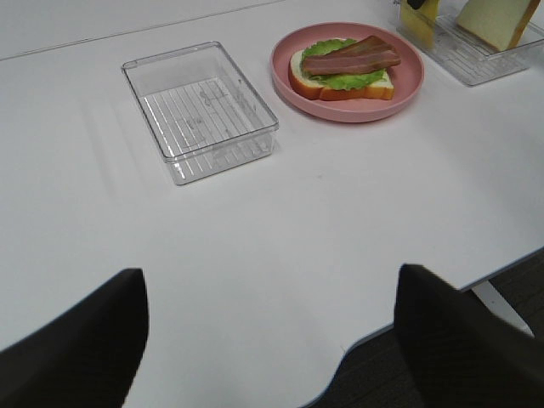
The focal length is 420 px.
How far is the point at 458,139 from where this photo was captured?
526mm

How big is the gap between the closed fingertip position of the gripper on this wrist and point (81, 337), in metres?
0.054

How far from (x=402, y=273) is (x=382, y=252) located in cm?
31.5

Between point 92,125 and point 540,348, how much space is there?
0.540 meters

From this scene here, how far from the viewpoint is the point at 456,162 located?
0.501m

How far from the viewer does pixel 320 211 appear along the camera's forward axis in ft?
1.476

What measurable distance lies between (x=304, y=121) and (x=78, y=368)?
0.485 metres

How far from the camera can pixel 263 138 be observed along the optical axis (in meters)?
0.476

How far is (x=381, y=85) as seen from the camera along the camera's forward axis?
0.556 metres

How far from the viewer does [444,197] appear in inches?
18.32

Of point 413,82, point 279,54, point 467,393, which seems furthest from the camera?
point 279,54

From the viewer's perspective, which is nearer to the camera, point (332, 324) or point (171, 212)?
point (332, 324)

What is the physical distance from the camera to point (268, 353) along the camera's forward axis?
35.2 cm

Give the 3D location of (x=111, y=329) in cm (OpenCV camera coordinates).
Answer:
(-3.6, 3.2, 9.5)

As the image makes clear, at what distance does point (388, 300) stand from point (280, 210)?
14.0cm

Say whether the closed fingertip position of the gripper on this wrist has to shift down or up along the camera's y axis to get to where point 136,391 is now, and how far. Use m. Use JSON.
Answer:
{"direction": "down", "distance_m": 0.129}

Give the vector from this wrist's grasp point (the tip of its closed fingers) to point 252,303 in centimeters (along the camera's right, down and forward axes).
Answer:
(-1.7, 7.5, 26.0)

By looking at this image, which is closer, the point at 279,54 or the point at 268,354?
the point at 268,354

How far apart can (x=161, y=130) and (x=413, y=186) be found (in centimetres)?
31.2

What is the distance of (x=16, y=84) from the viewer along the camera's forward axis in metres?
0.580

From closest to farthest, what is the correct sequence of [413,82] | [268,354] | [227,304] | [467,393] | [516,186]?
1. [467,393]
2. [268,354]
3. [227,304]
4. [516,186]
5. [413,82]

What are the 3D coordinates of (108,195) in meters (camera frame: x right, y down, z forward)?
(-0.176, 0.012, 0.458)

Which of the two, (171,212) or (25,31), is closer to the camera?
(171,212)

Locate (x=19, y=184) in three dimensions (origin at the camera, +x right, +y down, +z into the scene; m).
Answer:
(-0.276, -0.001, 0.466)

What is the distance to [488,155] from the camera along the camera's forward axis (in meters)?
0.511

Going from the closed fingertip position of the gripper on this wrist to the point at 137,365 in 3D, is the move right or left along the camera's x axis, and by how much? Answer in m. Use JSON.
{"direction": "left", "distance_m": 0.035}

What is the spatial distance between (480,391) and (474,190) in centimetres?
43.8
